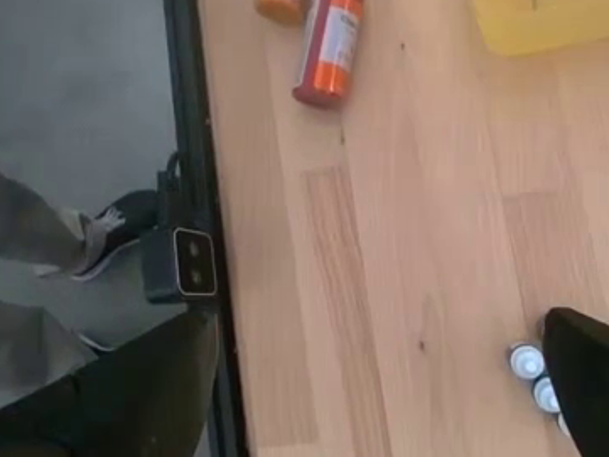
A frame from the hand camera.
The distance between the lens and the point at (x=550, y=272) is 0.322 meters.
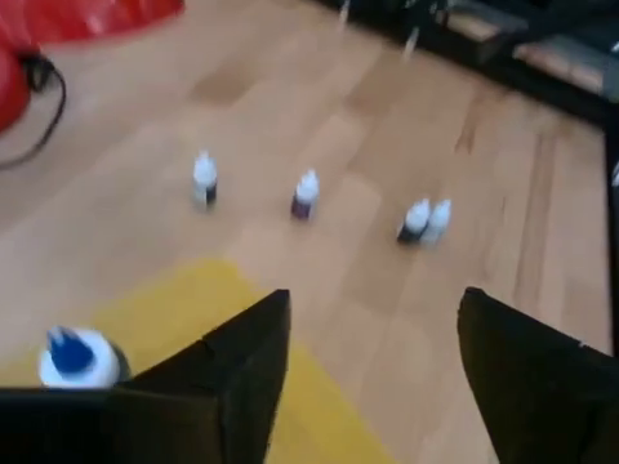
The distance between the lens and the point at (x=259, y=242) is 0.346 meters.
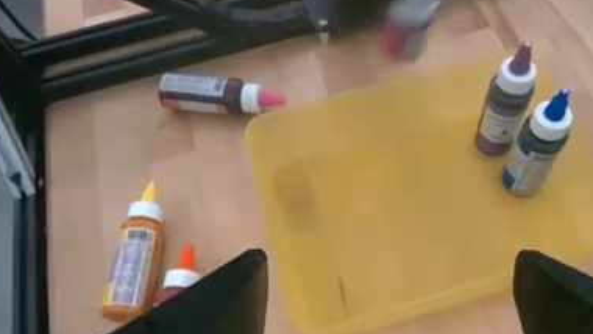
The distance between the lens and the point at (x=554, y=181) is 0.423 meters.
